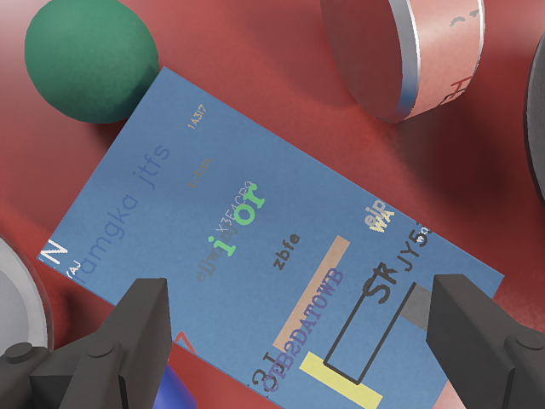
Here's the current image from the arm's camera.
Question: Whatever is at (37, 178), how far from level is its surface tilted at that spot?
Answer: 0 deg

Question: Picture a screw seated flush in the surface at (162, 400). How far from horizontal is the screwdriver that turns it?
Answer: 39 deg

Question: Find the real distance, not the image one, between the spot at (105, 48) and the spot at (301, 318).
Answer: 13.4cm

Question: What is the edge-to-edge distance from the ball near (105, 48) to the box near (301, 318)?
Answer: 0.6cm

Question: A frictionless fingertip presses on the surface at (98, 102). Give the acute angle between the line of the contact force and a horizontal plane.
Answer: 27 deg

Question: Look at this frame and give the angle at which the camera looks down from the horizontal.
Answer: 85 deg

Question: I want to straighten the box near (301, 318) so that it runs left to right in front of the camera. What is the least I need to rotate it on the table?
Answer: 31 deg

